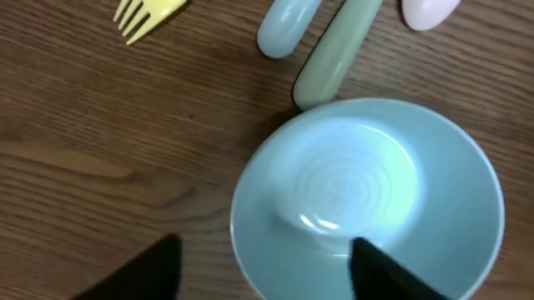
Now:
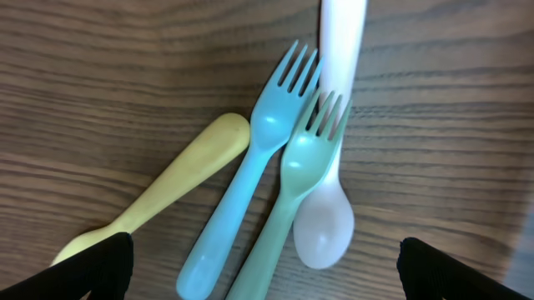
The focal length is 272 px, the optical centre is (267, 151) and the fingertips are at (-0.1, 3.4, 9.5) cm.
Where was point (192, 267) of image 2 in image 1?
[277, 16]
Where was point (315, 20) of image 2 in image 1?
out of view
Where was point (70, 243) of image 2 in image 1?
out of view
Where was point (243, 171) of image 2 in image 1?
out of view
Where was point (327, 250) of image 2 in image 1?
[436, 6]
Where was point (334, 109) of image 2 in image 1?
out of view
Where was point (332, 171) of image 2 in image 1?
out of view
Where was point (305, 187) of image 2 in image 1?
out of view
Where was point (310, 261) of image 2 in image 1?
[414, 21]
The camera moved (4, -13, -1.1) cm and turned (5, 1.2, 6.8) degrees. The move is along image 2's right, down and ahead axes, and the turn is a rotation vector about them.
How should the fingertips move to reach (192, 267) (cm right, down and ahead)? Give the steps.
In image 1: (277, 16)
Lens distortion: small
Without the rotation = (277, 16) rotated by (-5, -1.2, -6.8) degrees = (257, 44)
Shift in y = 44 - 267 = -223 px
Pixels from centre = 44 - 151 = -107 px
Depth = (focal length * move down - pixels from centre * move ahead) / shift = (272 * (-13) - (-107) * (-1.1)) / (-223) = (-3536 - 117.7) / (-223) = -3653.7 / (-223) = 16.4 cm
Right of the camera = (x - centre x) * depth / focal length = (192 - 267) * 16.4 / 272 = -4.5 cm
Down from the camera = (y - centre y) * depth / focal length = (267 - 151) * 16.4 / 272 = 7.0 cm
From the fingertips = (right, down, depth) - fingertips = (-4.5, 7.0, 16.4) - (-0.1, 3.4, 9.5) = (-4.4, 3.6, 6.9) cm
Between the fingers? no
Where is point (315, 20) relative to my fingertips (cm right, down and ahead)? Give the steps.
In image 1: out of view, so can't triangulate
Estimated depth ≈ 14.1 cm
Right of the camera = (x - centre x) * depth / focal length = (315 - 267) * 14.1 / 272 = 2.5 cm
Down from the camera = (y - centre y) * depth / focal length = (20 - 151) * 14.1 / 272 = -6.8 cm
From the fingertips = (right, down, depth) - fingertips = (2.5, -6.8, 14.1) - (-0.1, 3.4, 9.5) = (2.6, -10.2, 4.6) cm
Between the fingers? no
